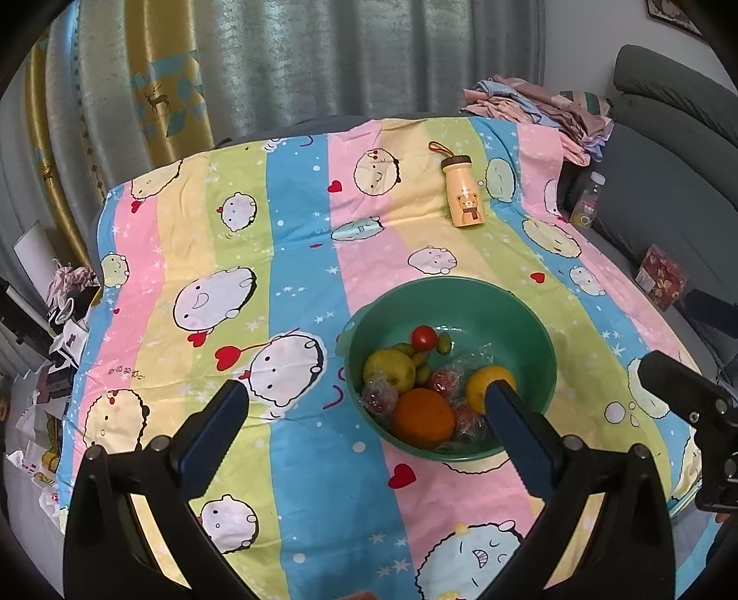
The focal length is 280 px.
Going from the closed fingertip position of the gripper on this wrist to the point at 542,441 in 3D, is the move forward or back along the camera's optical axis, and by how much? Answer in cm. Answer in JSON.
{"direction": "back", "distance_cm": 6.6}

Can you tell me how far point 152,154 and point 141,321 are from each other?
0.667 m

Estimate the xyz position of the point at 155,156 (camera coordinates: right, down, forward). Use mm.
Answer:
(-720, -488, 650)

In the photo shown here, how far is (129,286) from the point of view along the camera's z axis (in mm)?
451

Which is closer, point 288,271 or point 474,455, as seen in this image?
point 474,455

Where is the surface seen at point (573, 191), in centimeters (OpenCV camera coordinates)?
(57.0, -30.8, 59.9)

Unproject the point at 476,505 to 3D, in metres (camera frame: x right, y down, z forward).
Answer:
(0.101, 0.193, 0.204)

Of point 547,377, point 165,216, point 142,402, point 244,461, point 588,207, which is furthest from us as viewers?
point 588,207

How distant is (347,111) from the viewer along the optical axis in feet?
2.608

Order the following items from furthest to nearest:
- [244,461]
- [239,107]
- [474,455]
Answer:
[239,107] > [244,461] > [474,455]

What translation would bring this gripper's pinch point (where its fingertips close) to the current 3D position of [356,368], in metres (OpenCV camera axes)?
(-0.013, 0.030, 0.139)

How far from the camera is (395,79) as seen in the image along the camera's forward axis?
2.496 feet

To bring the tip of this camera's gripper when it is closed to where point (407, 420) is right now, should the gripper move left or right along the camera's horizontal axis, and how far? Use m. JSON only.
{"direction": "right", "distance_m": 0.034}

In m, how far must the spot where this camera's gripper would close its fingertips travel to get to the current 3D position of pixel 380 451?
0.177

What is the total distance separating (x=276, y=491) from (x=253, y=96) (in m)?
0.962

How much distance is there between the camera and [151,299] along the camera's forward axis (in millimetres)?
438

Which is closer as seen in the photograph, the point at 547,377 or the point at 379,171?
the point at 547,377

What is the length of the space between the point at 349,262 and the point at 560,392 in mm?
375

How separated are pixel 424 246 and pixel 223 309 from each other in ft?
1.174

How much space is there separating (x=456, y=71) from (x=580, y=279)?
91.9cm

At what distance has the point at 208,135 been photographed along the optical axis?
27.83 inches

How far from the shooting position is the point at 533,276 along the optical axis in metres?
0.425

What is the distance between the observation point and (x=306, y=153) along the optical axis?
1.600ft

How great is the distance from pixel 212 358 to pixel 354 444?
232 millimetres

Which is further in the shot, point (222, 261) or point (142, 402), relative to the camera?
point (222, 261)

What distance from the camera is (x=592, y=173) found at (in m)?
0.491

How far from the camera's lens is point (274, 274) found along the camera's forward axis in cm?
46.9
